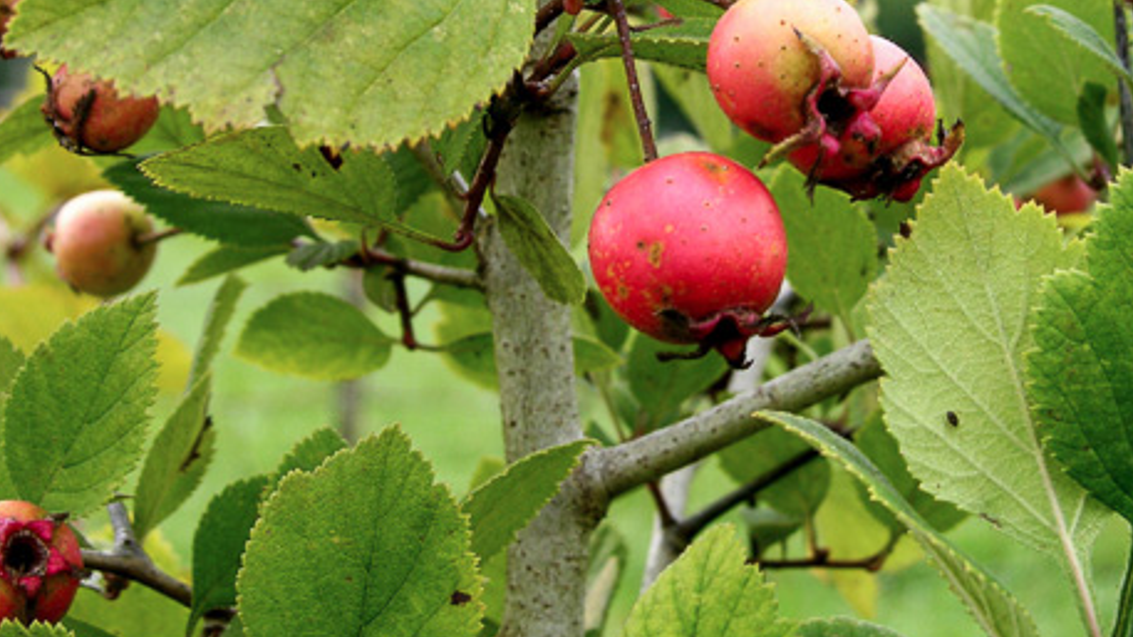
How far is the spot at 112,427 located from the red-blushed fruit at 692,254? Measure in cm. roughly 6.9cm
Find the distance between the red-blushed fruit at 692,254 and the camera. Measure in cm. I'd estimate 20.7cm.
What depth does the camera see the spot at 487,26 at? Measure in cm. Its depth is about 20.3cm.
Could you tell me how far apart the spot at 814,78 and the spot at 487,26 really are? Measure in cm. It's about 3.0cm.
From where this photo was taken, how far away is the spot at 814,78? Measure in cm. About 20.7cm from the camera.
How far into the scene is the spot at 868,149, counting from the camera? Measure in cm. 21.2cm.
